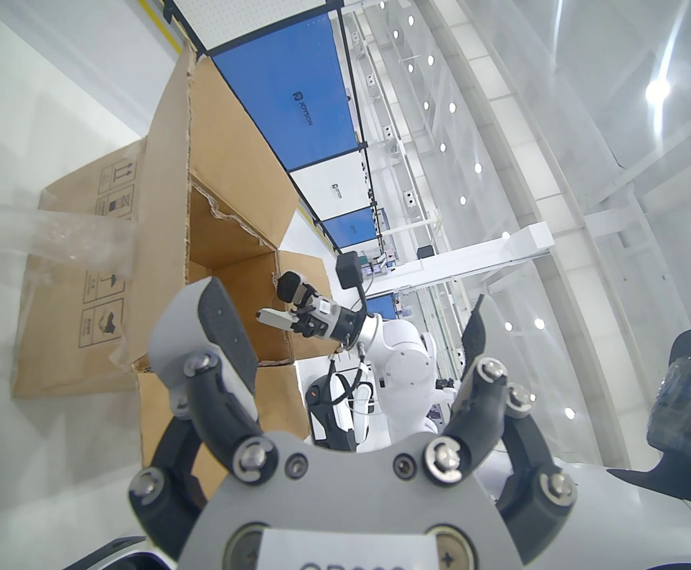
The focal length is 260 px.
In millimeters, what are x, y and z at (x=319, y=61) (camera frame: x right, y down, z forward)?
(-270, -1815, 2010)

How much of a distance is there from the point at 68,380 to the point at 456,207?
7.079 meters

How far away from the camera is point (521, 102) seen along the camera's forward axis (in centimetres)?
438.0

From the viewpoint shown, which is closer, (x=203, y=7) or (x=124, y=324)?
(x=124, y=324)

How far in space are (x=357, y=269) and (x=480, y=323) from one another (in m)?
0.251

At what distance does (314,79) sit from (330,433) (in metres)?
3.036

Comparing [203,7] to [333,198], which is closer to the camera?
[203,7]

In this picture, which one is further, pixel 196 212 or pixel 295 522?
pixel 196 212

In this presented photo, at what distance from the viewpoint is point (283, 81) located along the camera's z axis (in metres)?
2.104

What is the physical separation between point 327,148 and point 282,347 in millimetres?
2987

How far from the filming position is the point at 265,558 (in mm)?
42

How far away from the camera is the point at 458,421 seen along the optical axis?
2.72 inches

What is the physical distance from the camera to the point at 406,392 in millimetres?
419

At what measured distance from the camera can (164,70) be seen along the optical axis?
1.463 meters

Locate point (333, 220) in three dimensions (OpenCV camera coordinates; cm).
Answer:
(-31.3, -110.6, 439.9)

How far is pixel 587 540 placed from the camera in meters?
0.253

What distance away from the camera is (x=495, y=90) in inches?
177.45
